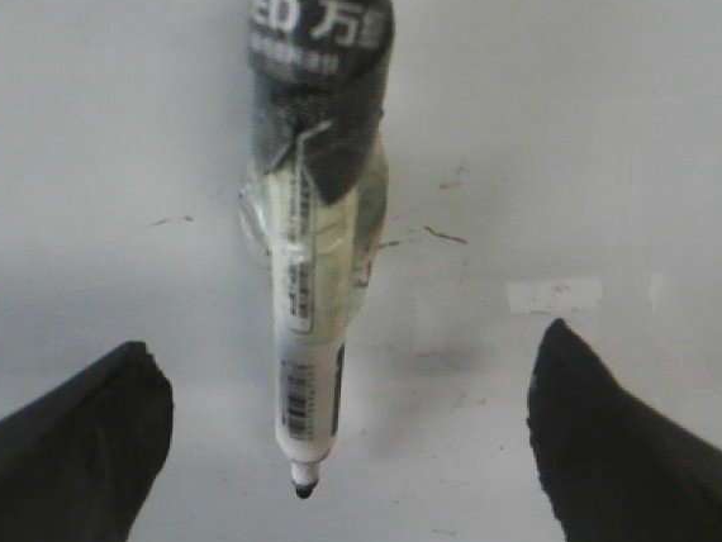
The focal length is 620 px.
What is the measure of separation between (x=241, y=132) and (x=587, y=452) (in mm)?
86

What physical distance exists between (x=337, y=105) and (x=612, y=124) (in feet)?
0.226

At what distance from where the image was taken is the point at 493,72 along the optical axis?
0.400ft

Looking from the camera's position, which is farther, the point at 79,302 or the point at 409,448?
the point at 409,448

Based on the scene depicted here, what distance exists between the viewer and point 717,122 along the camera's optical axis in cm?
13.2

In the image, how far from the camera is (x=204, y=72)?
0.119m

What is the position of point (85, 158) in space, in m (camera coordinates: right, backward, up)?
(-0.057, -0.128, 0.023)

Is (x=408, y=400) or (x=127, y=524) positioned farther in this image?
(x=408, y=400)

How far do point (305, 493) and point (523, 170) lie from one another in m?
0.096

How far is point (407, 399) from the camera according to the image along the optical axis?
0.560ft

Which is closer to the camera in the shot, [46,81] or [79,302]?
[46,81]

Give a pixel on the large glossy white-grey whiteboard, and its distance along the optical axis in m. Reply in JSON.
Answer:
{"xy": [96, 126], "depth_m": 0.124}

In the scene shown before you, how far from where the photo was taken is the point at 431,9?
0.376 ft

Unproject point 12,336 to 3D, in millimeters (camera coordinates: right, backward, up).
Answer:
(-85, -151, -16)

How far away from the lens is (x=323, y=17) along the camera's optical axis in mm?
82

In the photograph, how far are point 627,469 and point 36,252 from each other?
125mm

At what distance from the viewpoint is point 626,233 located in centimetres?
14.6

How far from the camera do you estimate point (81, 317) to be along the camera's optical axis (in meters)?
0.149
